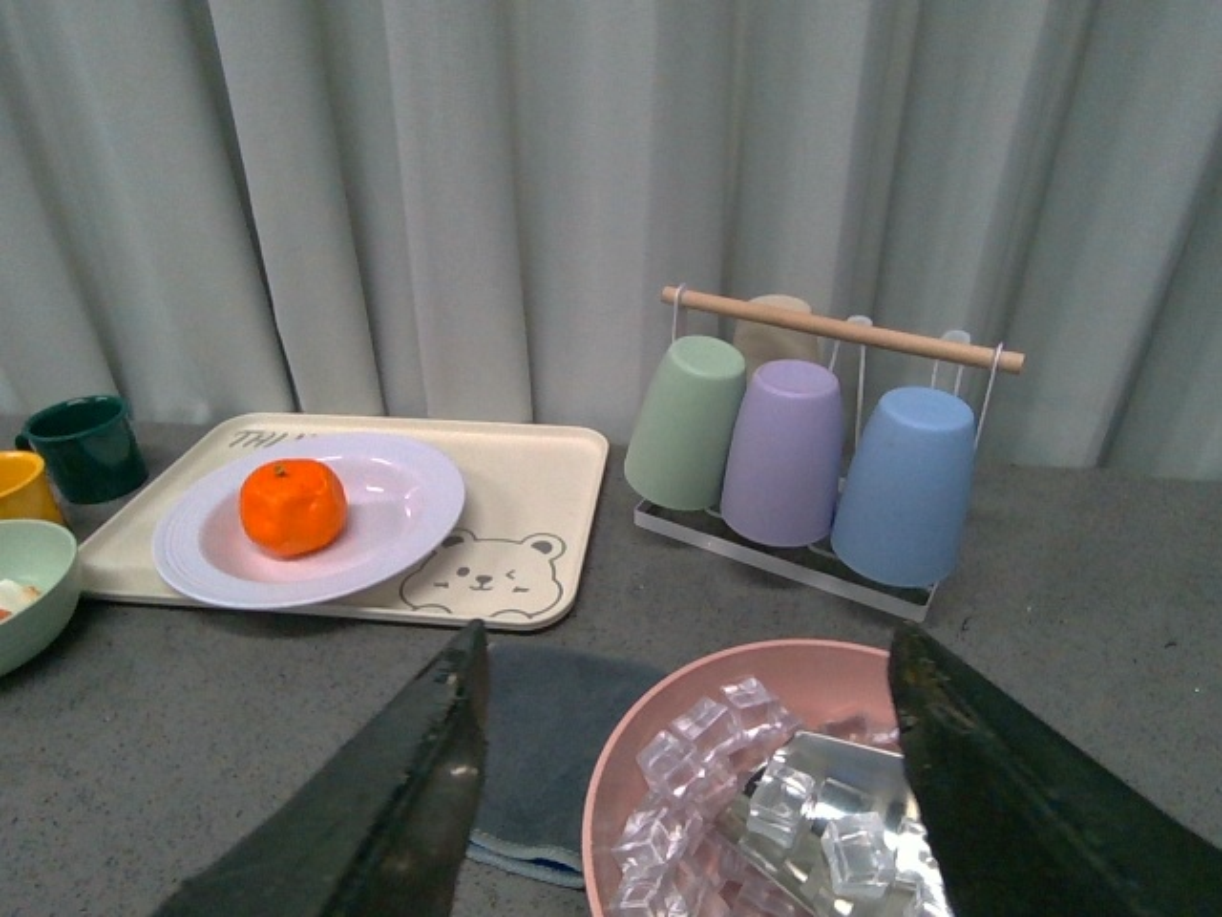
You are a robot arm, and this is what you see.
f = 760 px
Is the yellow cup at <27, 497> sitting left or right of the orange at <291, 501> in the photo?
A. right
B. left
B
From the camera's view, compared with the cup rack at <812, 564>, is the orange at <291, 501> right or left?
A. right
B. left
B
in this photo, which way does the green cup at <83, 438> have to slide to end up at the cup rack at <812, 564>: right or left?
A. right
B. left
A
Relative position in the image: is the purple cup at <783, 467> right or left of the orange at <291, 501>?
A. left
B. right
B
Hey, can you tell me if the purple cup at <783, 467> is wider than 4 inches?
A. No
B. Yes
A
